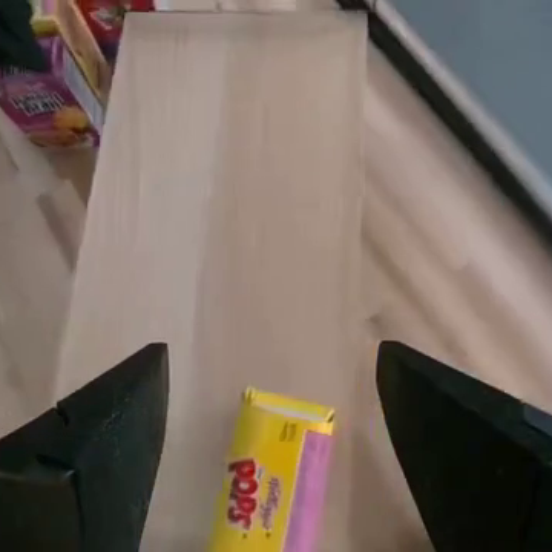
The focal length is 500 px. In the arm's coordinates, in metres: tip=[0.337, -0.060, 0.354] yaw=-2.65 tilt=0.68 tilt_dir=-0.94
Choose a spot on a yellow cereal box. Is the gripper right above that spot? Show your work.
Yellow cereal box: at (272, 499)
Going straight down, the gripper lands at: (284, 396)
Error right in the image ≈ -0.006 m
Error up in the image ≈ -0.037 m
Image right, in the arm's axes = (cos(yaw), sin(yaw)) = (cos(-2.65), sin(-2.65)) = (-0.882, -0.472)
Image up, in the arm's axes = (-sin(yaw), cos(yaw)) = (0.472, -0.882)
Move = error right · image right + error up · image up = -0.006 · (-0.882, -0.472) + (-0.037) · (0.472, -0.882) = (-0.012, 0.035) m
Goal = tip + move = (0.337, -0.060) + (-0.012, 0.035) = (0.325, -0.025) m
Length of the move = √((-0.012)² + 0.035²) = 0.037 m
Lined up (within 0.02 m)? 0.037 ≥ 0.02, so no
